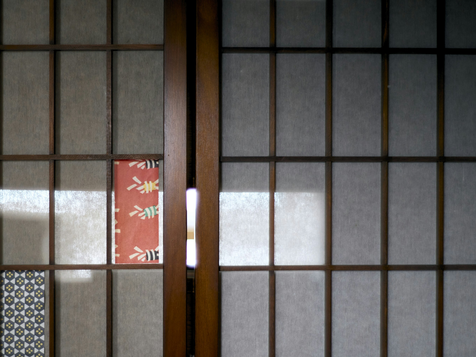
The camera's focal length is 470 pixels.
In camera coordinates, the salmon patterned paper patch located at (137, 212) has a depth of 101.0 centimetres.
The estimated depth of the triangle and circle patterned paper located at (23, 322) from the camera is 99.9 centimetres.
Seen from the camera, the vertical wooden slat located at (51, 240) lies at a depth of 100.3 centimetres.
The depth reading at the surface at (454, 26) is 102.9 centimetres.
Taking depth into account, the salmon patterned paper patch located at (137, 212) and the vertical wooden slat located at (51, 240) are 19.1 centimetres apart.
